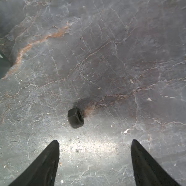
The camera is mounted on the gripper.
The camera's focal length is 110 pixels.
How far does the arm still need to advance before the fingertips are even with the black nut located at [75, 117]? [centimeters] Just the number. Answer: 3.1
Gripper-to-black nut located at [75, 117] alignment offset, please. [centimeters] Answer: 2.0 left / 0.5 up
